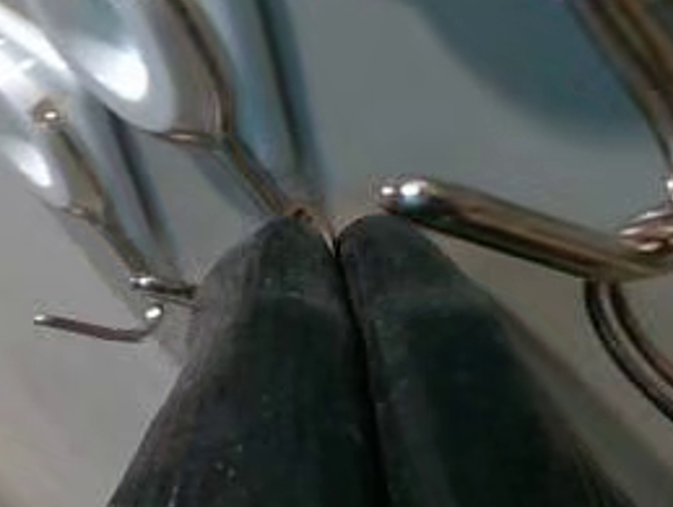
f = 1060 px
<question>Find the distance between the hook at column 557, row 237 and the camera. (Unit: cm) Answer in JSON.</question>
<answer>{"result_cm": 6.9}</answer>
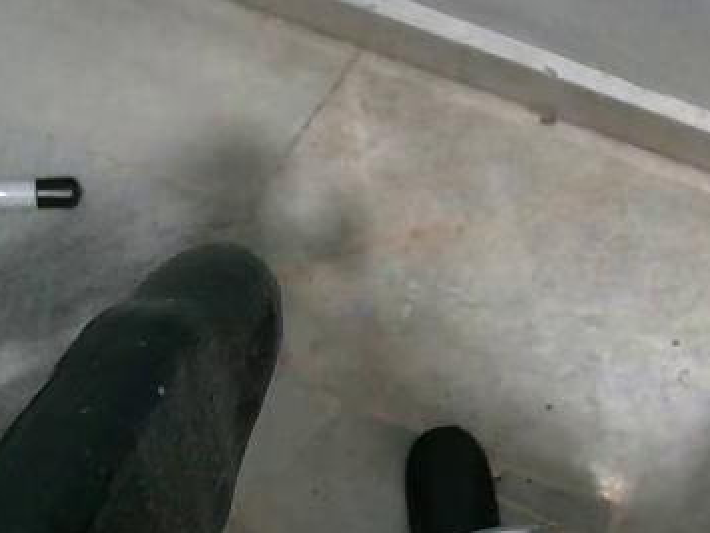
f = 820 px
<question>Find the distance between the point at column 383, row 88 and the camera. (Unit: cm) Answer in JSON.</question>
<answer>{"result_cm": 70.1}</answer>
